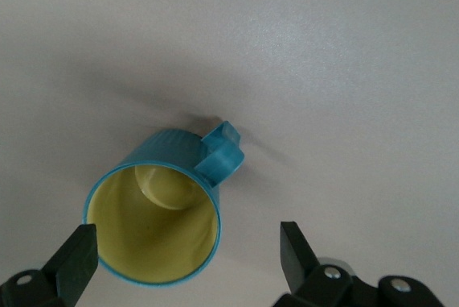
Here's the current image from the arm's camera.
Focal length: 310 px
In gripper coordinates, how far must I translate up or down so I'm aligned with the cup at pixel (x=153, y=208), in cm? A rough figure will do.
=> down by 3 cm
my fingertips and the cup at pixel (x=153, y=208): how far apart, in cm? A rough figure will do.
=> 11 cm
